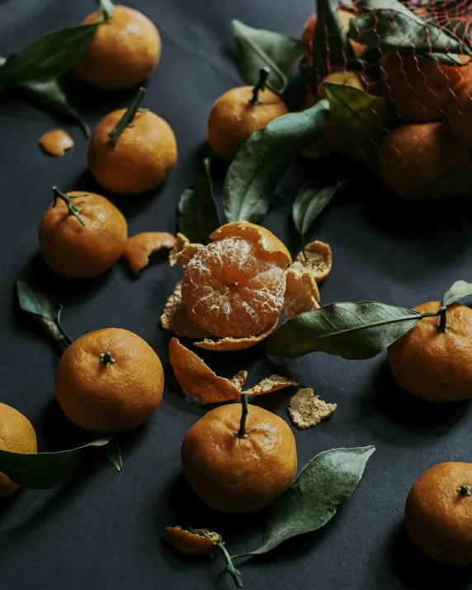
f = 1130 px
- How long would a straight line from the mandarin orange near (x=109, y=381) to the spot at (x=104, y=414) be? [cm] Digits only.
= 1.8
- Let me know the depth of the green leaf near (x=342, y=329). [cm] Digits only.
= 57.1
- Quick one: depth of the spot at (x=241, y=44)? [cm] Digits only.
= 71.4
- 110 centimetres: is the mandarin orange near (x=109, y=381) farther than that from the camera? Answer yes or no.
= no
